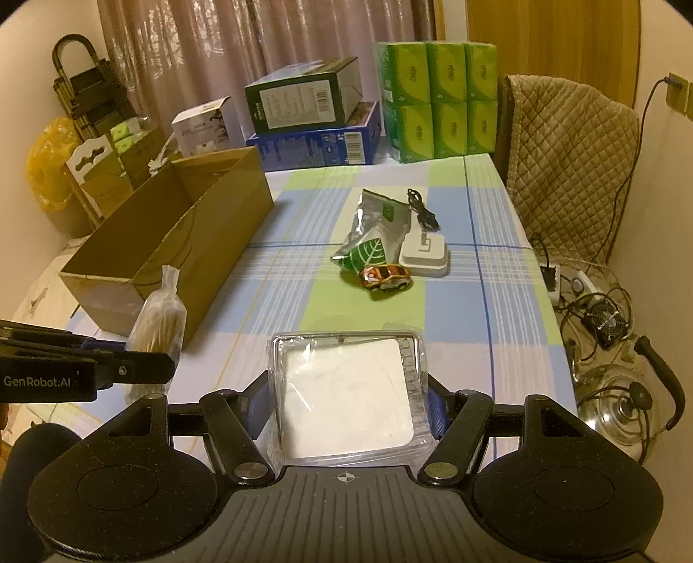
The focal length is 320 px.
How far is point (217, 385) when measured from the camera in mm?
345

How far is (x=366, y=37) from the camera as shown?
115.5 cm

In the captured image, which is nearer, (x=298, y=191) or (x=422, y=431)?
(x=422, y=431)

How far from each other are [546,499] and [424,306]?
348 mm

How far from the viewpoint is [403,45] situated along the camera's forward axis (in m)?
0.462

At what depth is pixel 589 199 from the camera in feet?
2.231

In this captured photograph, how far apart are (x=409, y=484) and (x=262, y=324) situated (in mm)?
367

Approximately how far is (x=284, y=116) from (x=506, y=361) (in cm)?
61.4

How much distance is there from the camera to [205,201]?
1.303 ft

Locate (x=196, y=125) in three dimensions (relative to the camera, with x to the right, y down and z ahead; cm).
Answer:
(-35.4, -41.5, 63.4)

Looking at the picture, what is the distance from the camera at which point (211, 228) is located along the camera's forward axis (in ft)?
1.375

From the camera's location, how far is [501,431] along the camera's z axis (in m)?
0.080

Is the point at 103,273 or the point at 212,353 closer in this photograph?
the point at 212,353

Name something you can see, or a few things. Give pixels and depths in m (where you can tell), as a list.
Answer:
- white charger (427, 256): 0.405 m
- swab bag (160, 316): 0.173 m
- kettle (620, 403)
- toy car (386, 277): 0.387 m
- silver-green foil pouch (377, 234): 0.427 m
- padded chair (568, 160): 0.633 m

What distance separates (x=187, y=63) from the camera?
1.301m

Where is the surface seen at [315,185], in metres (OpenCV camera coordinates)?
(-0.061, -0.231, 0.628)

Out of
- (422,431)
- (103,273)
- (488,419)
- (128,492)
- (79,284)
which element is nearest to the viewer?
(128,492)

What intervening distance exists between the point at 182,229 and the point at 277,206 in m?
0.262
